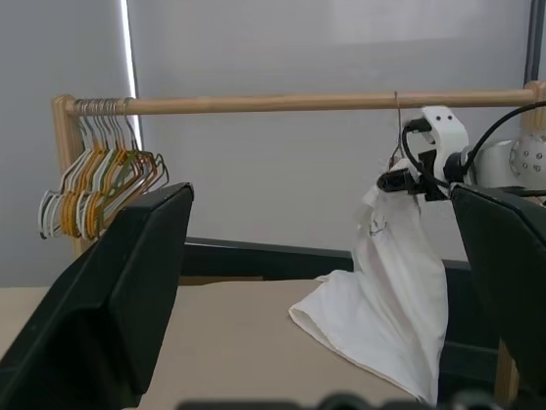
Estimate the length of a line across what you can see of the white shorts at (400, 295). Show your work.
Actual span: about 18.3 cm
Edge pixels: (356, 364), (433, 247)
Span in the image = sqrt((433 - 356)^2 + (364 - 247)^2) = 140 px
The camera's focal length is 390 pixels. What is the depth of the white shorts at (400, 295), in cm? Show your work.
Distance = focal length * actual span / span in the image = 390 * 18.3 / 140 = 51.0 cm
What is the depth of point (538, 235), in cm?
7.0
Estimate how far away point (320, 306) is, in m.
0.570
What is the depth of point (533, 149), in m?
0.338
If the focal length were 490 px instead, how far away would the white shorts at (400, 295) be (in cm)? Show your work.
Distance = focal length * actual span / span in the image = 490 * 18.3 / 140 = 64.0 cm
